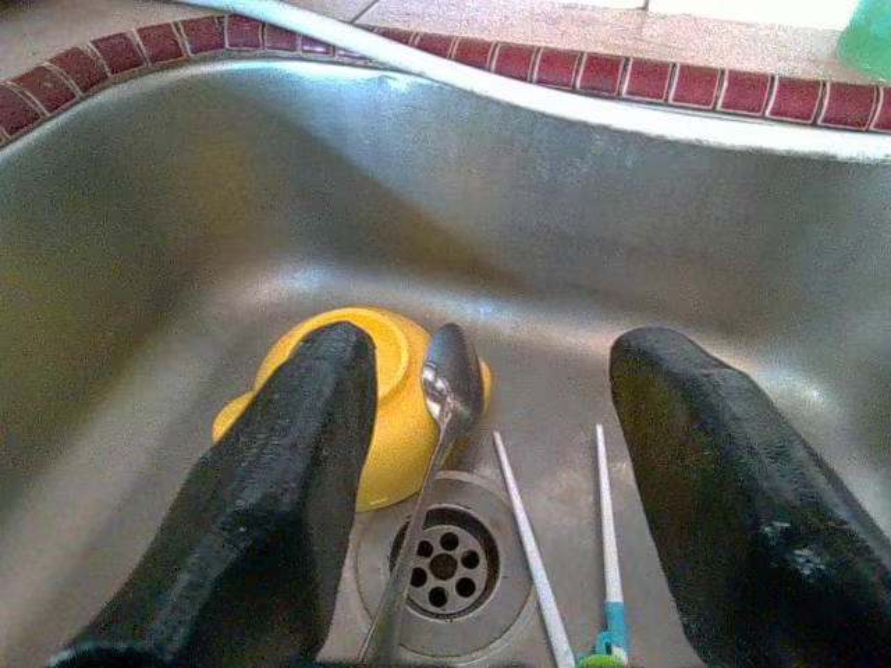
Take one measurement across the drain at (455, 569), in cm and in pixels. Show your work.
Real size: about 4.6 cm
Endpoints: (445, 618), (468, 512)
Apparent size = sqrt((468 - 445)^2 + (618 - 512)^2) = 108 px
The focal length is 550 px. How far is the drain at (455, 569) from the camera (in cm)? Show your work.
Depth = focal length * real size / apparent size = 550 * 4.6 / 108 = 23.4 cm
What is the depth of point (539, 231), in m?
0.282
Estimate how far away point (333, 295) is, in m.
0.338
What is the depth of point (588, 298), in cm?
30.1
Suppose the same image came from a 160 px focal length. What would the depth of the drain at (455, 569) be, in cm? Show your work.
Depth = focal length * real size / apparent size = 160 * 4.6 / 108 = 6.8 cm
